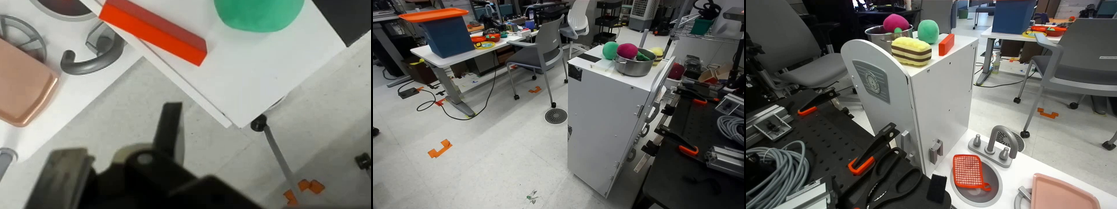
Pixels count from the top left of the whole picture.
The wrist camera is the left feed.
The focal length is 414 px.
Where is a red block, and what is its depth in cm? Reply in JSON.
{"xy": [153, 28], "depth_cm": 32.6}
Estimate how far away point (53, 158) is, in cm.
11.3
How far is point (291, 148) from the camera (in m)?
1.37
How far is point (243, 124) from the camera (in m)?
0.40
